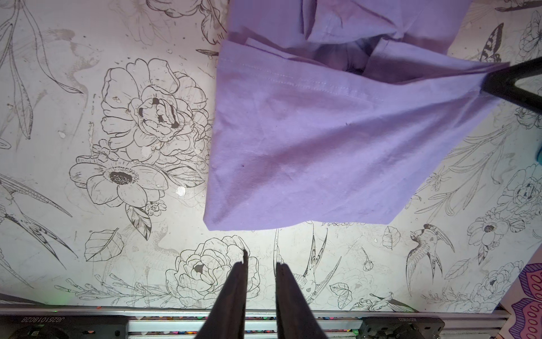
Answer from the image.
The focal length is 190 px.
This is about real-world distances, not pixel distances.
As the crow flies, point (x=435, y=188) to point (x=119, y=304) is 49.9 cm.
Point (x=376, y=165) has a depth from the camera of 21.5 cm.
The cloth near (x=322, y=147) has a depth from the camera of 20.3 cm.
In this image, the depth of point (x=429, y=250) is roughly 34.0 cm.
In terms of distance to the camera, between point (x=327, y=327) and point (x=435, y=188) the larger belongs to point (x=327, y=327).
A straight line from the cloth near (x=322, y=147) to point (x=429, y=250) would be 31.6 cm long.
Relative to the camera, point (x=194, y=296) sits at a depth of 28.6 cm.
